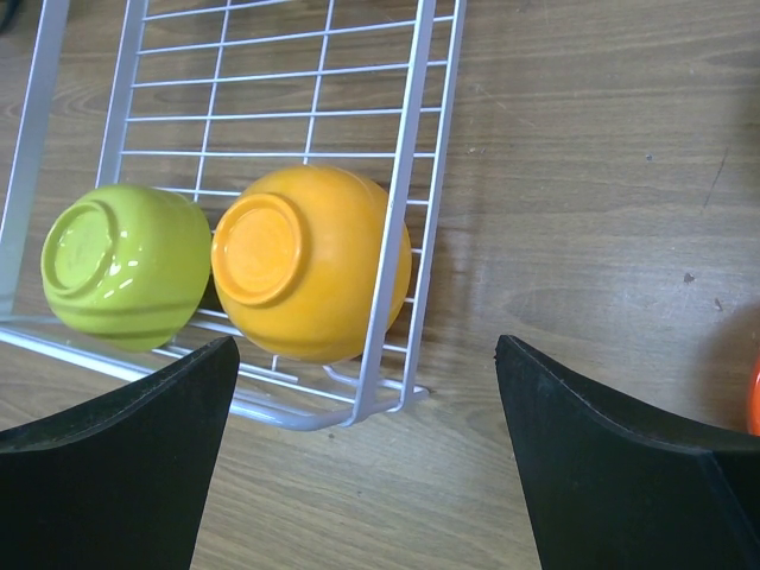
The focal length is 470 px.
Which side should I shove the yellow-green bowl located at (125,264) from, right or left, so it slides out of the frame across the more distant side edge?
Answer: left
Is the right half of the image free of the yellow-green bowl located at (125,264)?
Answer: yes
